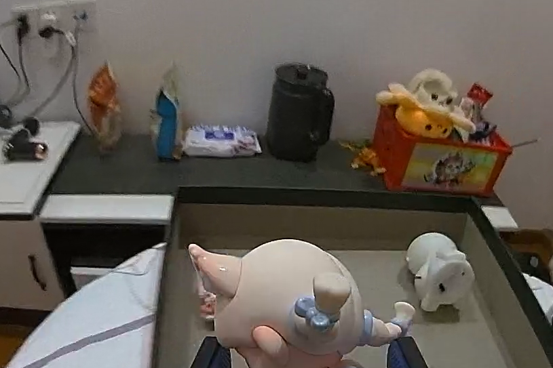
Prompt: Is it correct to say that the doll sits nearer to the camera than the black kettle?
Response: yes

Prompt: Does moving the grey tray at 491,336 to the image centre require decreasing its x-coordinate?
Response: yes

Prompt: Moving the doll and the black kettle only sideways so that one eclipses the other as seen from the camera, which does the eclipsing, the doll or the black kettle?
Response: the doll

